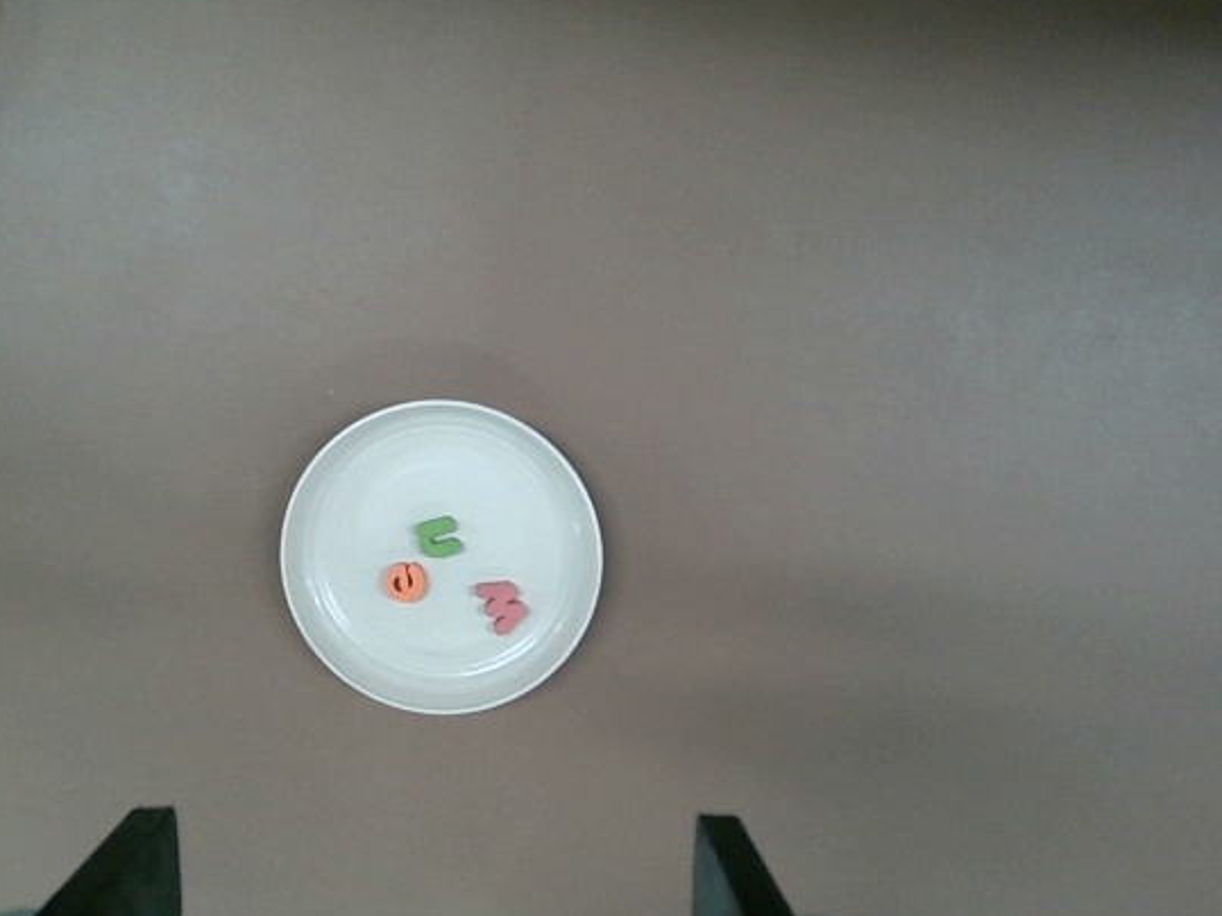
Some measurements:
The width across the beige plate at x=327, y=613 works out to 200 mm.
